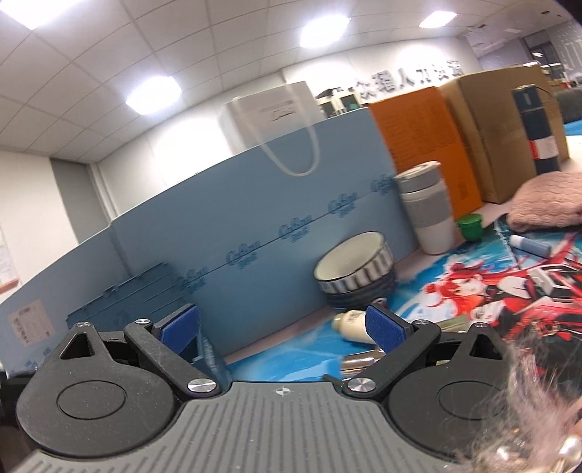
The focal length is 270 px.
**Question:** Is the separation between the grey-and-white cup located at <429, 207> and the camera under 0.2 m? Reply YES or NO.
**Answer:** NO.

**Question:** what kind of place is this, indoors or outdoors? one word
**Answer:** Indoors

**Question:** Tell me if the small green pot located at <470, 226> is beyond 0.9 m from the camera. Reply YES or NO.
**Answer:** NO.

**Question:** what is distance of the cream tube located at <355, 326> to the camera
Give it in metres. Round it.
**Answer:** 0.29

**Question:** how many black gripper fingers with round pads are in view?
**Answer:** Two fingers

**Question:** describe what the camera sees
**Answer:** A two-fingered black gripper faces a cluttered table with a striped bowl, a grey lidded cup, a small green item and a pink fuzzy item, with blue panels and orange and brown boxes behind.

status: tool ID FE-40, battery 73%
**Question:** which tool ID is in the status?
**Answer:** The tool ID is FE-40.

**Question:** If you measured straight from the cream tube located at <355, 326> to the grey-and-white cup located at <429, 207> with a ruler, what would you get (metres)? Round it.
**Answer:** 0.23

